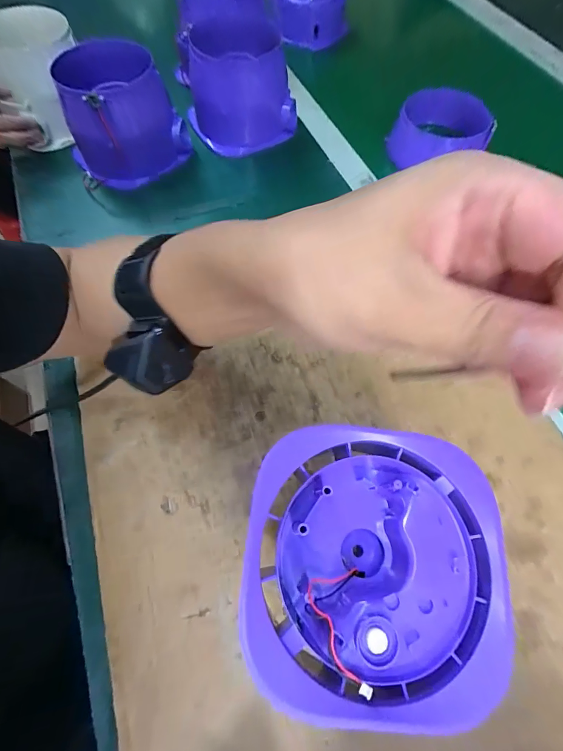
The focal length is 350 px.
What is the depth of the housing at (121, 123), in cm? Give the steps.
Edge pixels: (80, 42), (150, 182)
Physical span: about 19.8 cm
Span in the image = sqrt((150 - 80)^2 + (182 - 42)^2) = 157 px
Depth = focal length * physical span / span in the image = 350 * 19.8 / 157 = 44.1 cm
